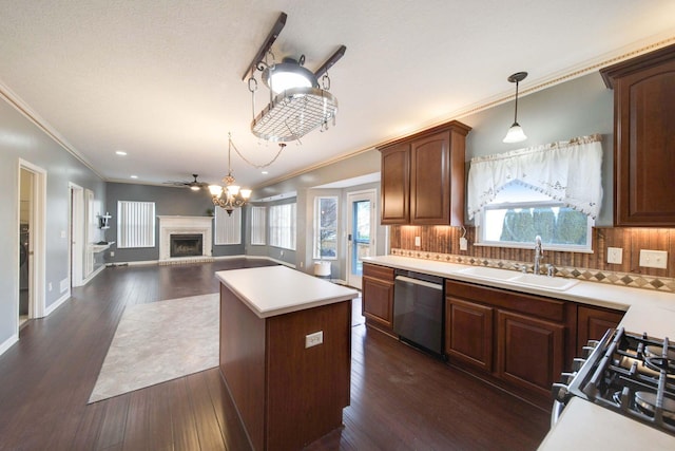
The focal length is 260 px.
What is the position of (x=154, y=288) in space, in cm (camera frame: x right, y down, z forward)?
(-374, 129, 527)

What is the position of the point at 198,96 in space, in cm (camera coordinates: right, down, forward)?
(-140, -130, 261)

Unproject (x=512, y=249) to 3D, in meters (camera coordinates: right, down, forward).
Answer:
(1.72, 0.24, 2.54)

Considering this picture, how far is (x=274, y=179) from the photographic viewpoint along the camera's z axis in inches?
287

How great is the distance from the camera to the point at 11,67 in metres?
2.14

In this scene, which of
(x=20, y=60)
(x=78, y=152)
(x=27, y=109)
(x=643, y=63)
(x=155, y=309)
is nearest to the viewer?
(x=643, y=63)

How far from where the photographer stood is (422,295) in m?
2.64

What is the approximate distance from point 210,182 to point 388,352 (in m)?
7.16

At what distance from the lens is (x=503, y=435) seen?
1678 millimetres

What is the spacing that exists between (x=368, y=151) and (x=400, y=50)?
2213 millimetres

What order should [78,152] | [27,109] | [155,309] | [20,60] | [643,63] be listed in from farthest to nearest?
1. [78,152]
2. [155,309]
3. [27,109]
4. [20,60]
5. [643,63]

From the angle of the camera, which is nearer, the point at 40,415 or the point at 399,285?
the point at 40,415

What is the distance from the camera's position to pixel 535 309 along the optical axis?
1.88 meters

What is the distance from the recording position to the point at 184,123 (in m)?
3.28

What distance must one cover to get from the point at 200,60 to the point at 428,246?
3.01m

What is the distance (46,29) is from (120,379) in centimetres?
269

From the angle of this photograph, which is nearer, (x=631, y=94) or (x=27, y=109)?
(x=631, y=94)

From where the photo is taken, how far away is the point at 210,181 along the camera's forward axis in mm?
7617

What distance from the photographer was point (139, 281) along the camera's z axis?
5.90 meters

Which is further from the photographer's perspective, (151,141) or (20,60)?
(151,141)

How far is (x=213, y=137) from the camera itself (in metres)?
3.83

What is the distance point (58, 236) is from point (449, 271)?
568 centimetres

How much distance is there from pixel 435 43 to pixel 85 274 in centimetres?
758
